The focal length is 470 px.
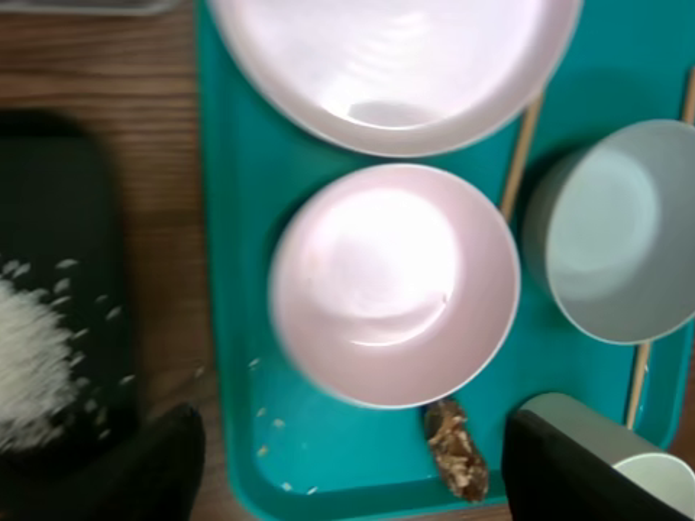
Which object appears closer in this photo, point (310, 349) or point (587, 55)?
point (310, 349)

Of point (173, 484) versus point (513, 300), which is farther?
point (513, 300)

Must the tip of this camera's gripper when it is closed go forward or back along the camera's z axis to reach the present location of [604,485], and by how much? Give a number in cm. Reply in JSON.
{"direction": "back", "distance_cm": 3.3}

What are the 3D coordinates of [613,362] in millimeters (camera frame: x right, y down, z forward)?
(182, 70, 316)

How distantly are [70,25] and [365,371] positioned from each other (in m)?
0.23

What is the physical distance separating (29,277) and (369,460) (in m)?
0.22

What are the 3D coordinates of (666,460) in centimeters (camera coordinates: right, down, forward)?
(16.1, 10.1, 23.2)

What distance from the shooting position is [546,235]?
24.0cm

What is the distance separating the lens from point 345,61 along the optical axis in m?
0.24

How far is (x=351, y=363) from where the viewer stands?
0.839 feet

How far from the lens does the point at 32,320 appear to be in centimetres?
24.6

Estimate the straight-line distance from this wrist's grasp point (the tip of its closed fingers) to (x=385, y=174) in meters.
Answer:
0.16

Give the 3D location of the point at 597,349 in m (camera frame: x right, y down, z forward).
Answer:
(0.168, 0.060, 0.312)

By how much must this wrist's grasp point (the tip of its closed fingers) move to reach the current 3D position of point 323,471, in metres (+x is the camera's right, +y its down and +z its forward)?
(-0.016, 0.099, 0.200)

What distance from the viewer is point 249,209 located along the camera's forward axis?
25.4 cm

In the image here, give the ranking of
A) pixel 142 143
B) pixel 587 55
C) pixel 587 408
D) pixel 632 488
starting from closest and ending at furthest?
pixel 632 488 → pixel 142 143 → pixel 587 55 → pixel 587 408

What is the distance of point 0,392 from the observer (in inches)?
9.84

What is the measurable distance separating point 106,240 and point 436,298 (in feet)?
0.60

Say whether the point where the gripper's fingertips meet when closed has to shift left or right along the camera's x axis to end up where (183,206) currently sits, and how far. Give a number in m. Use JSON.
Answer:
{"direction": "left", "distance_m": 0.088}

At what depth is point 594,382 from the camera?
317 millimetres

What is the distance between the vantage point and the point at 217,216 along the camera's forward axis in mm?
243

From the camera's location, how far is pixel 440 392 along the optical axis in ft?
0.82

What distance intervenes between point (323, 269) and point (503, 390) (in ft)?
0.48

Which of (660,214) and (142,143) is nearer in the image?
(142,143)

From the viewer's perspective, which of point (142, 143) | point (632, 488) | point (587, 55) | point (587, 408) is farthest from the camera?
point (587, 408)

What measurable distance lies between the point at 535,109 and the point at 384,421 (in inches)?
8.17

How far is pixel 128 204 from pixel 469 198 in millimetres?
175
